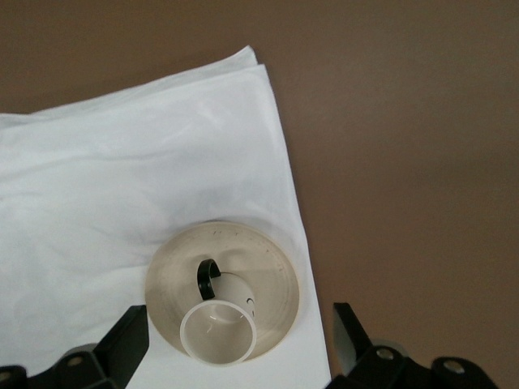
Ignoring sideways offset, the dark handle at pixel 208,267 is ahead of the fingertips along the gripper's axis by 9.3 in.
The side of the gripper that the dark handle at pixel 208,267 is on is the left.
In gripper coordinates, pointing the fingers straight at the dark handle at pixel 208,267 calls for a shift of 2.2 in to the left and 2.4 in down.
